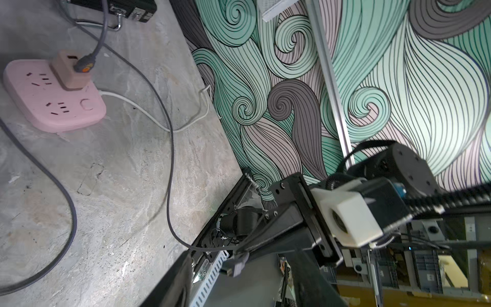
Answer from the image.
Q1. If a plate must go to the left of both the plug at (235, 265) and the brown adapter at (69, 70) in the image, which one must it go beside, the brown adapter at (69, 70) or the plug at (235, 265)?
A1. The brown adapter

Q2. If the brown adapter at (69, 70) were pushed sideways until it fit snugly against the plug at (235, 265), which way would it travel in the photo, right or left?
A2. Right

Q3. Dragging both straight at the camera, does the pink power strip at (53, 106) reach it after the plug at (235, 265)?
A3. Yes

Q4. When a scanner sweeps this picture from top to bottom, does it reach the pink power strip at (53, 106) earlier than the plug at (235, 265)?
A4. Yes

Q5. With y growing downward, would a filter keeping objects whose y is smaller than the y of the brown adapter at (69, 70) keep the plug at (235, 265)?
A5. No

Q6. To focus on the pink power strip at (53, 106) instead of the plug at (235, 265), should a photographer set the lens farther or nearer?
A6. Farther

